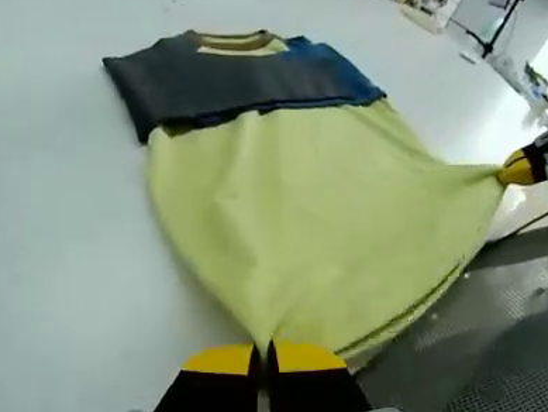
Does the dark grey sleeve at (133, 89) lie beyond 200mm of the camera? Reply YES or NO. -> YES.
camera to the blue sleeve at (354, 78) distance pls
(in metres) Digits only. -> 0.401
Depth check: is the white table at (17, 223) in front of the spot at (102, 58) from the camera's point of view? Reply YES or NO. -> YES.
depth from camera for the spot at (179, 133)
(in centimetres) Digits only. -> 25.3
